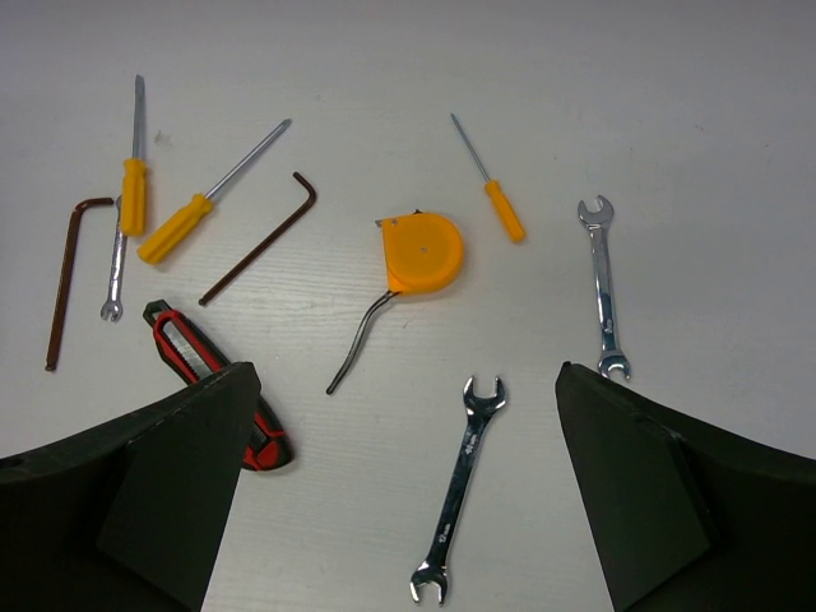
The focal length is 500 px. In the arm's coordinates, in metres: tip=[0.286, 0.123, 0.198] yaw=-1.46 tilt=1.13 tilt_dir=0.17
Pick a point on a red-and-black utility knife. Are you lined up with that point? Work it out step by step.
Red-and-black utility knife: at (191, 349)
Going straight down, the gripper lands at: (444, 414)
Offset right in the image ~ -0.177 m
Offset up in the image ~ 0.045 m
Image right, in the arm's axes = (cos(yaw), sin(yaw)) = (cos(-1.46), sin(-1.46)) = (0.111, -0.994)
Image up, in the arm's axes = (-sin(yaw), cos(yaw)) = (0.994, 0.111)
Move = offset right * image right + offset up * image up = -0.177 * (0.111, -0.994) + 0.045 * (0.994, 0.111) = (0.025, 0.181) m
Goal = tip + move = (0.286, 0.123) + (0.025, 0.181) = (0.311, 0.304) m
Distance to move = sqrt(0.025**2 + 0.181**2) = 0.183 m
Lined up (within 0.02 m)? 0.183 >= 0.02, so no
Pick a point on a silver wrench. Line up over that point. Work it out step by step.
Silver wrench: at (460, 492)
Going straight down, the gripper lands at: (444, 414)
Offset right in the image ~ 0.010 m
Offset up in the image ~ -0.050 m
Image right, in the arm's axes = (cos(yaw), sin(yaw)) = (cos(-1.46), sin(-1.46)) = (0.111, -0.994)
Image up, in the arm's axes = (-sin(yaw), cos(yaw)) = (0.994, 0.111)
Move = offset right * image right + offset up * image up = 0.010 * (0.111, -0.994) + (-0.050) * (0.994, 0.111) = (-0.049, -0.015) m
Goal = tip + move = (0.286, 0.123) + (-0.049, -0.015) = (0.237, 0.108) m
Distance to move = sqrt((-0.049)**2 + (-0.015)**2) = 0.051 m
Lined up to begin with (within 0.02 m)? 0.051 >= 0.02, so no
